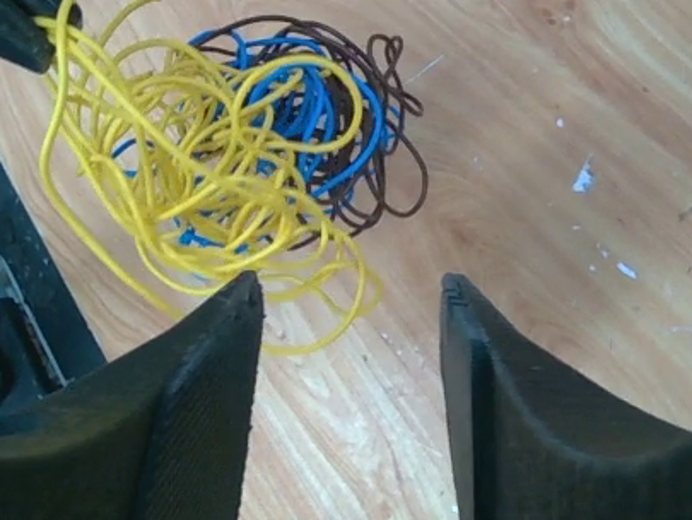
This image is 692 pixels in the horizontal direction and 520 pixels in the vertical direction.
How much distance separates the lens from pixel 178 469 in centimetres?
8.9

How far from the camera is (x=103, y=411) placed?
8.1 centimetres

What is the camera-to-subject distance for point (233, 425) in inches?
4.73

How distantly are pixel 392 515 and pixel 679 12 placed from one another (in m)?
0.244

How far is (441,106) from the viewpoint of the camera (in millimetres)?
337

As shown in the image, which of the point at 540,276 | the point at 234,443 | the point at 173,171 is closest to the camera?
the point at 234,443

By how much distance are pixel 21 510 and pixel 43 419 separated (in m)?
0.028

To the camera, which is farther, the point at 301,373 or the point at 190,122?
the point at 301,373

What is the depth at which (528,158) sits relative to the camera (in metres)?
0.315

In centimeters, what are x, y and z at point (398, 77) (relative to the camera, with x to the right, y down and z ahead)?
(2.6, -8.8, 34.9)

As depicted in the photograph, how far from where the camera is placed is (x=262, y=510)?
32.7 centimetres

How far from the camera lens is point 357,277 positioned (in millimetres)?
333

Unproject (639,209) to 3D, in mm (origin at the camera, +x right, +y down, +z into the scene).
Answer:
(120, -21, 293)

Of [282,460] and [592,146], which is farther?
[282,460]

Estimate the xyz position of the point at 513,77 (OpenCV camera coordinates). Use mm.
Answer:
(77, -83, 326)

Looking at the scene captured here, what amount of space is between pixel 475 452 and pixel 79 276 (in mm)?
340

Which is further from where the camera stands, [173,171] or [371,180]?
[371,180]

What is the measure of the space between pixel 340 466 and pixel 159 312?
121 mm

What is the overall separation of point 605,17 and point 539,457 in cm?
30.1

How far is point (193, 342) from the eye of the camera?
0.107m

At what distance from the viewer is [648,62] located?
0.996 ft

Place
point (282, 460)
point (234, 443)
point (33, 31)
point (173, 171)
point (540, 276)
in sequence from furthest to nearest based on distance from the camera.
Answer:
point (282, 460), point (540, 276), point (173, 171), point (33, 31), point (234, 443)
